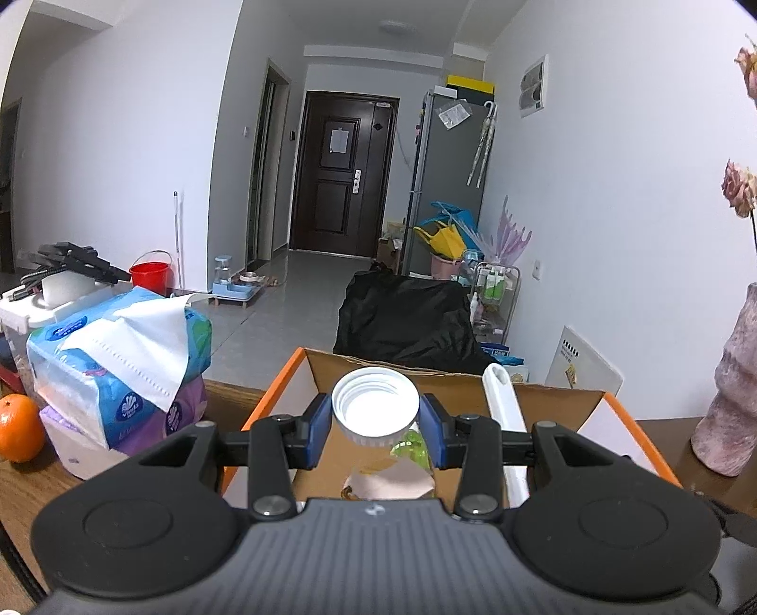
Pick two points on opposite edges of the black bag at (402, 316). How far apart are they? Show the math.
Actual size ≈ 49.4 cm
Opposite edges: (341, 307), (471, 328)
Size in the image = √((471 - 341)² + (328 - 307)²) = 132 px
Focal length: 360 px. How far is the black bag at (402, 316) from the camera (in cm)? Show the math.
Depth = focal length · actual size / size in the image = 360 · 49.4 / 132 = 134.7 cm
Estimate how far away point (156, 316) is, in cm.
21.2
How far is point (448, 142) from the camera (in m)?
2.463
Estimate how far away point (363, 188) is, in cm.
424.5
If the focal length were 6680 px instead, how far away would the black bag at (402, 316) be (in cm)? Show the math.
Depth = focal length · actual size / size in the image = 6680 · 49.4 / 132 = 2499.9 cm
